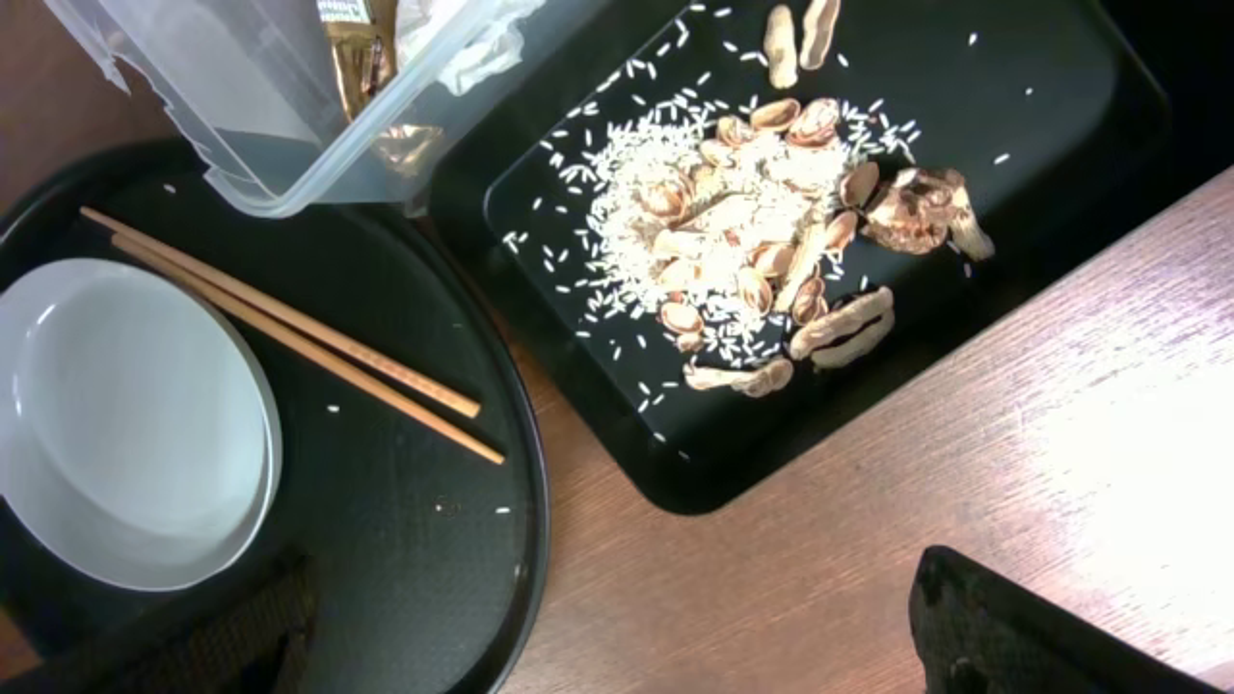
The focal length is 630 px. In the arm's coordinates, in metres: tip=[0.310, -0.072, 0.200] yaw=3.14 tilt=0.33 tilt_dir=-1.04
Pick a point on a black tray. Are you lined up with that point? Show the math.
Black tray: pixel (430, 561)
Where the gripper would land: (687, 358)
Offset right in the image ~ -0.136 m
Offset up in the image ~ -0.117 m
Image right, in the arm's axes = (cos(yaw), sin(yaw)) = (cos(3.14), sin(3.14)) = (-1.000, 0.002)
Image up, in the arm's axes = (-sin(yaw), cos(yaw)) = (-0.002, -1.000)
Move = offset right * image right + offset up * image up = -0.136 * (-1.000, 0.002) + (-0.117) * (-0.002, -1.000) = (0.136, 0.117) m
New position = tip + move = (0.310, -0.072) + (0.136, 0.117) = (0.446, 0.045) m
Distance to move = sqrt(0.136**2 + 0.117**2) = 0.179 m
Lined up (within 0.02 m)? 0.179 >= 0.02, so no
